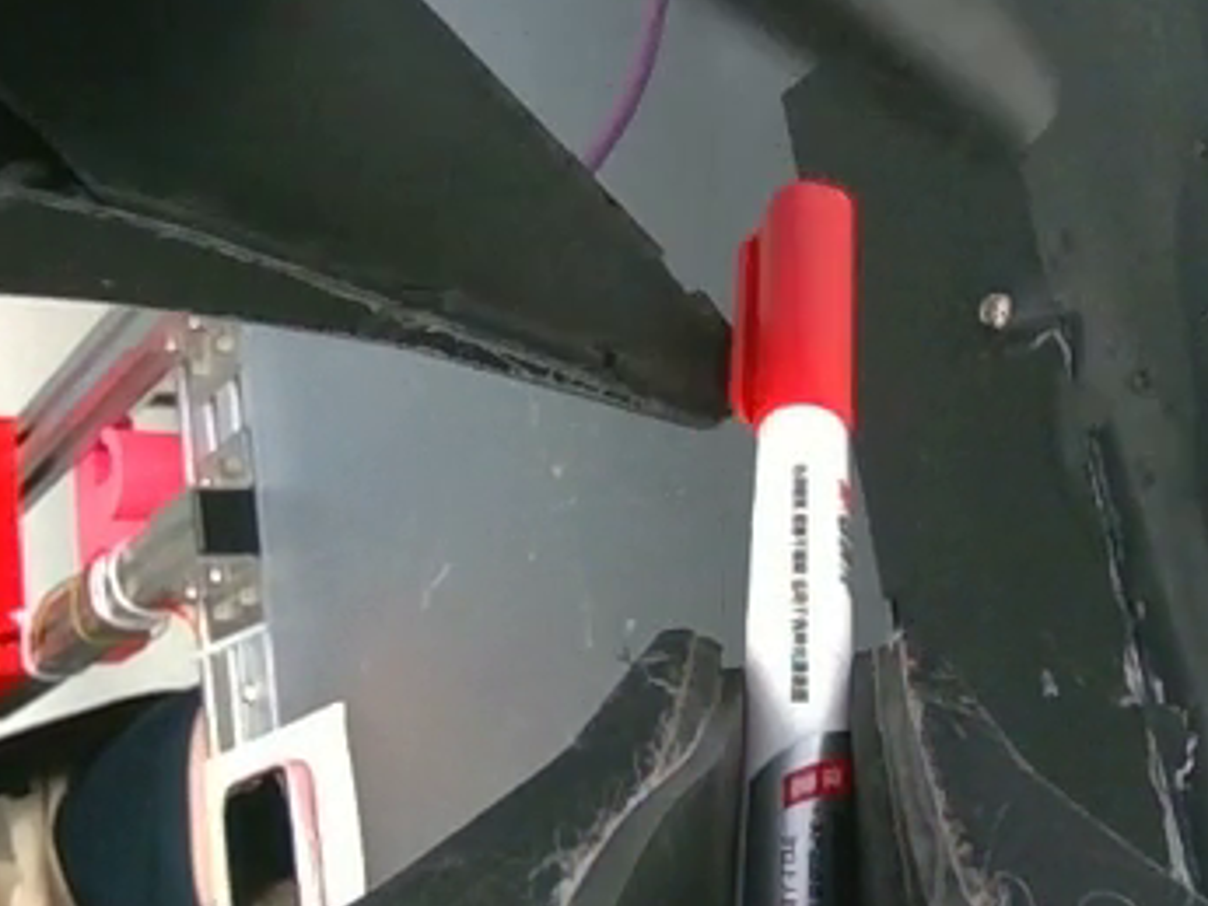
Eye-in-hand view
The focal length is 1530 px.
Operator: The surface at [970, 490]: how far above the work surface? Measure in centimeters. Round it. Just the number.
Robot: 0
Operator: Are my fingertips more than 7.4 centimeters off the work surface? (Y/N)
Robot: Y
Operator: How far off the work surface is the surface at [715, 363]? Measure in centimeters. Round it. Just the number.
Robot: 16
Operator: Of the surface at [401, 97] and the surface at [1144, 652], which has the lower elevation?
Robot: surface at [1144, 652]
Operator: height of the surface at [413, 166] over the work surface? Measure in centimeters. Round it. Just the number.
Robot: 20
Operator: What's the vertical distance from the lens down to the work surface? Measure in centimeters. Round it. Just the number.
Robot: 27
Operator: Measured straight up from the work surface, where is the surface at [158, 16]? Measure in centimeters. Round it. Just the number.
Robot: 22
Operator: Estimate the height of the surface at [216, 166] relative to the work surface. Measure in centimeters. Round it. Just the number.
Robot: 22
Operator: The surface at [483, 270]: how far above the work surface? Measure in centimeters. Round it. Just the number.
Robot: 19
